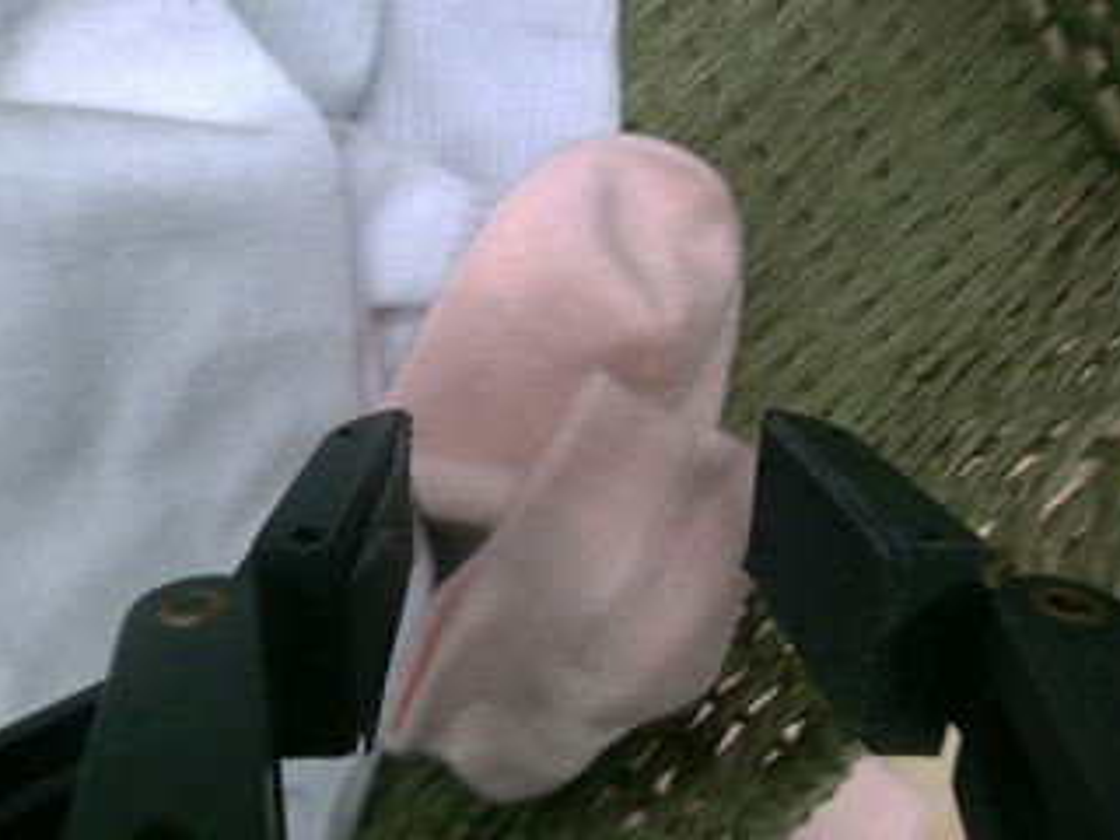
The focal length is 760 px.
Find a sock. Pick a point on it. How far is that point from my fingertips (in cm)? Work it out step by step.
Where the fingertips would meet: pixel (576, 470), depth ~ 11.4 cm
Sock: pixel (575, 635), depth ~ 10.3 cm
Forward = object depth - fingertip depth = 10.3 - 11.4 = -1.1 cm
Right of the fingertips ~ -0.1 cm
Down from the fingertips ~ 2.2 cm
Distance = sqrt(forward**2 + right**2 + down**2) = sqrt((-1.1)**2 + (-0.1)**2 + 2.2**2) = 2.5 cm
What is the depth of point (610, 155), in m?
0.14
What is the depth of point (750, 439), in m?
0.18
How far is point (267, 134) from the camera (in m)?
0.10
